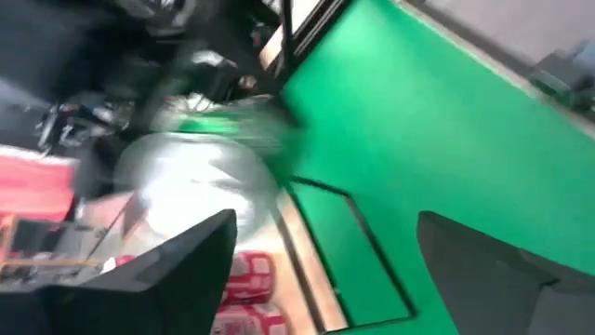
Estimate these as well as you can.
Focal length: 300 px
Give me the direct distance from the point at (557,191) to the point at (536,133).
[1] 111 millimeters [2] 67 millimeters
2
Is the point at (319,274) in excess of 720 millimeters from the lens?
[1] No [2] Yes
1
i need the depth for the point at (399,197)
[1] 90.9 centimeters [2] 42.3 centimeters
2
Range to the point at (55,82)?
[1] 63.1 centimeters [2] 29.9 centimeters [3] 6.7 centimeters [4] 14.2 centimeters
4
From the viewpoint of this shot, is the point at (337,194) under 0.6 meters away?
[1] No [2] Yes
2
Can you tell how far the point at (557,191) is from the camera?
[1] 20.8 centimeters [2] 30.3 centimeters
2
